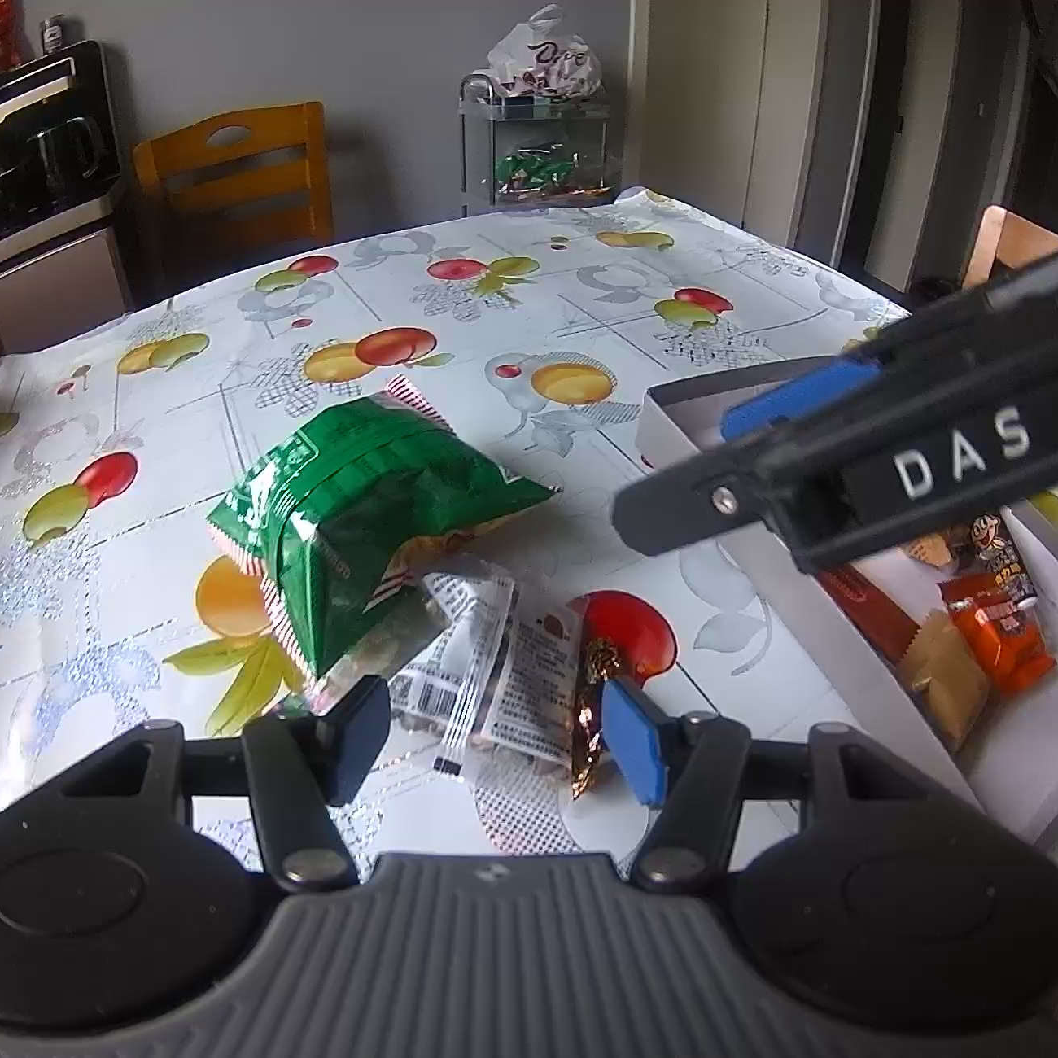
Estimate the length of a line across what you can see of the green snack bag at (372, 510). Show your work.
Real span ≈ 7.1 cm
Opposite edges: (305, 424), (411, 560)
Span in the image = sqrt((411 - 305)^2 + (560 - 424)^2) = 172 px
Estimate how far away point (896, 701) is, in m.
0.19
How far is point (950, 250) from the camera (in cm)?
253.1
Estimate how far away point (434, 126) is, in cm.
124.3
